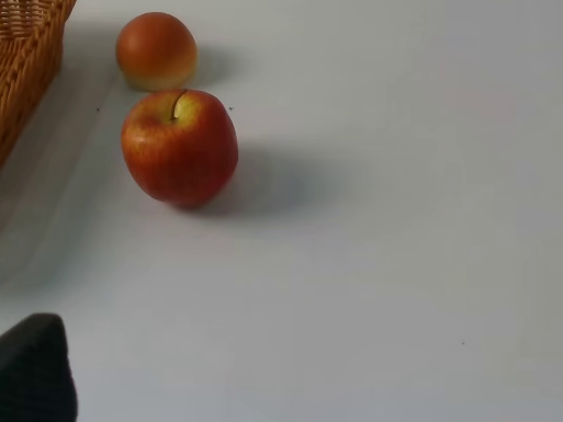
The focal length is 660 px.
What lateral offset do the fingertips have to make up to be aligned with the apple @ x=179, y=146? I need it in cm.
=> left by 8.3 cm
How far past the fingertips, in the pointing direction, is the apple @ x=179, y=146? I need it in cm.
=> 29.9 cm
